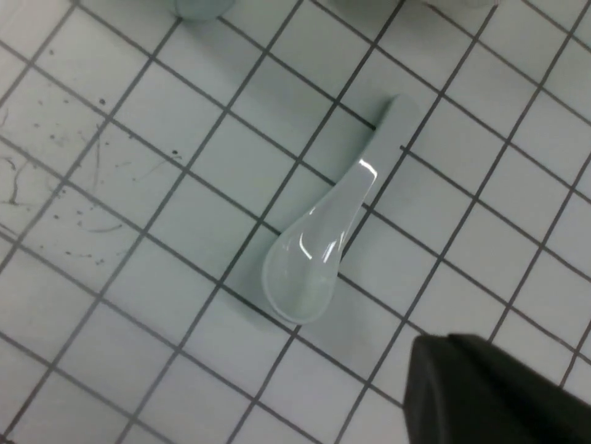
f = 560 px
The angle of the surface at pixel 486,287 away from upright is 90 degrees.
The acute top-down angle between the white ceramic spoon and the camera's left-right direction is 62 degrees.
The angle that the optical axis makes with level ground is 74 degrees.
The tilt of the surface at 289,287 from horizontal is 5 degrees.
